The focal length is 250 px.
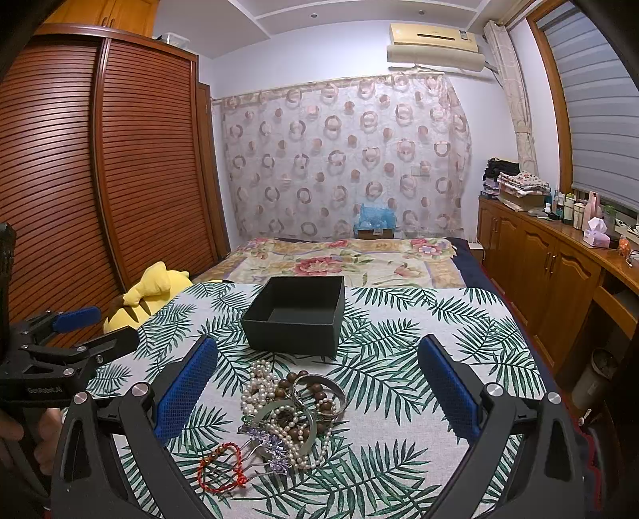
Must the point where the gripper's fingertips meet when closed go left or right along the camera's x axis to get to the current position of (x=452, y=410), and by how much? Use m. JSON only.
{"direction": "right", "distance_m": 0.048}

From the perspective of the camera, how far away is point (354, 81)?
1685 mm

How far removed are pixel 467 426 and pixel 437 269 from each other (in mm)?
1198

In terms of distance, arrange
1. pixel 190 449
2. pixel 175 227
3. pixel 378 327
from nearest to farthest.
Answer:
pixel 190 449, pixel 378 327, pixel 175 227

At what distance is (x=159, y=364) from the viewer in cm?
31.3

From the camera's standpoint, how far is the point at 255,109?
1.939m

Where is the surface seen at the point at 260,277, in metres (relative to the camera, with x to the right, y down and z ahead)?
(-0.295, 0.041, 1.248)

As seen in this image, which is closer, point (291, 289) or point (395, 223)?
point (291, 289)

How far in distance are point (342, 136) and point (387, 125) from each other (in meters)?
0.416

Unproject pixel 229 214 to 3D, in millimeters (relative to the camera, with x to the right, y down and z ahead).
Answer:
(-929, -580, 2435)

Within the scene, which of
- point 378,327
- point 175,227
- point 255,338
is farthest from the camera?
point 175,227

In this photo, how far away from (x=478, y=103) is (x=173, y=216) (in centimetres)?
253.5

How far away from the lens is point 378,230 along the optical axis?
2023 mm

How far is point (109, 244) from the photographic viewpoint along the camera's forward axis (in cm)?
74.6

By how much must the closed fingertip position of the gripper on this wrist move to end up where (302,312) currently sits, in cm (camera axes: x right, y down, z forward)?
(-2.7, 3.8, 28.8)

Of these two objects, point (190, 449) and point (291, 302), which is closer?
point (190, 449)

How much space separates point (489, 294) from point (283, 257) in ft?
4.008

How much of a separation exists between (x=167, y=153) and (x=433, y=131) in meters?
1.993

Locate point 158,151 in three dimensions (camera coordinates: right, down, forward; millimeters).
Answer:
(-807, -598, 948)

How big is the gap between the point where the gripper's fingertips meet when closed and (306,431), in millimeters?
145

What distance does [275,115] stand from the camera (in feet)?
6.359

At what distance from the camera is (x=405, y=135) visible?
1.794 metres

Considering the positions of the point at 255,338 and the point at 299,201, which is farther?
the point at 299,201

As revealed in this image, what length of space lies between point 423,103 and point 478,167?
0.750 metres

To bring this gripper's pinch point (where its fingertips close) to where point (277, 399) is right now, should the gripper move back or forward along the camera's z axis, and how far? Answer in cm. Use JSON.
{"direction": "forward", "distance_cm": 12.0}

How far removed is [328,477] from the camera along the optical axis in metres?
0.166

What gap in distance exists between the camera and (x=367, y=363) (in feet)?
0.973
